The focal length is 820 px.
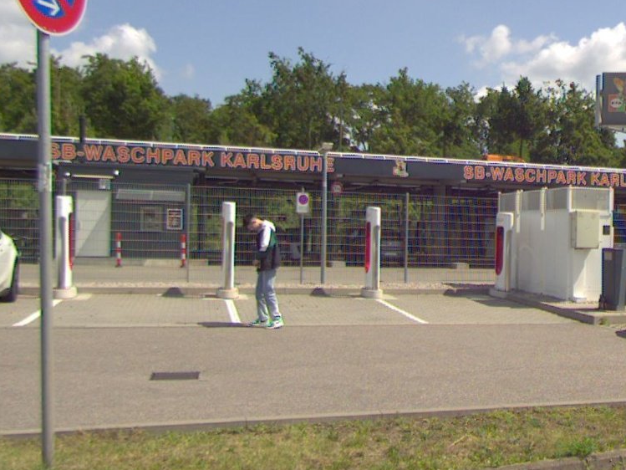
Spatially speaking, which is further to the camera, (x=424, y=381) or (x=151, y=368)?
(x=151, y=368)

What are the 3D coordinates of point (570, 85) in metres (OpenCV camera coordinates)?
(22.39, -12.59, 69.35)

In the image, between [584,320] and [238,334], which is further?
[584,320]

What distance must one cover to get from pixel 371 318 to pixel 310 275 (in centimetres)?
948

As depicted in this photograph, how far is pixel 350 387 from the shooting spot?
317 inches

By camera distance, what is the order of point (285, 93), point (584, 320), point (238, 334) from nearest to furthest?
point (238, 334) < point (584, 320) < point (285, 93)

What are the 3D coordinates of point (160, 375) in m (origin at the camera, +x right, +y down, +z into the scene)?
(-1.53, 1.41, 9.06)

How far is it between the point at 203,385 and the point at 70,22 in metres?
4.36

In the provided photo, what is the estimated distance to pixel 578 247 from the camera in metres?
16.1

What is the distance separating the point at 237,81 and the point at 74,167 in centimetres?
4756

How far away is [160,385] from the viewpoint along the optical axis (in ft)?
27.3

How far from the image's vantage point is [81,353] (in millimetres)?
10400

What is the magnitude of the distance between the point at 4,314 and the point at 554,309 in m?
8.91

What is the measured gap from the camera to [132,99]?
205ft

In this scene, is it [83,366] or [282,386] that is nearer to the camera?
[282,386]

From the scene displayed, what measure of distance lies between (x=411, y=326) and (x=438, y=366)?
327 centimetres

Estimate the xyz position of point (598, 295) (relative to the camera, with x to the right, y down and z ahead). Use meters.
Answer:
(5.17, 1.06, 14.34)

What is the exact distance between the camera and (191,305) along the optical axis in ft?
48.5

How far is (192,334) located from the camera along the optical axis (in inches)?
461

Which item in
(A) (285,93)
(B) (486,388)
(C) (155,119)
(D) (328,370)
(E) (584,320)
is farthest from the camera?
(C) (155,119)

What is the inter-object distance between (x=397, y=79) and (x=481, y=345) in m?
69.5

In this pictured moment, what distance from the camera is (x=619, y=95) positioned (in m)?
18.6

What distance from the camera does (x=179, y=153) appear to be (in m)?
30.0
